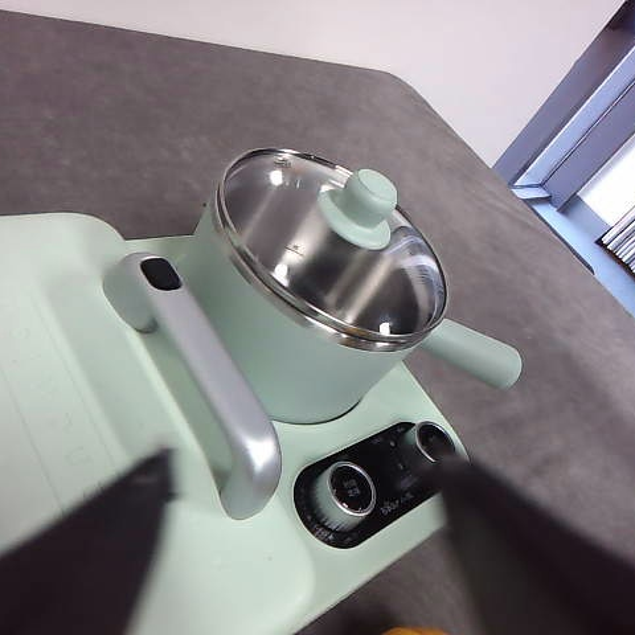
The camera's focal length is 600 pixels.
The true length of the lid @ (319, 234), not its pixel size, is 15.1 centimetres.
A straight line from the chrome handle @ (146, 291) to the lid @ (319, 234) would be 10.4 centimetres long.
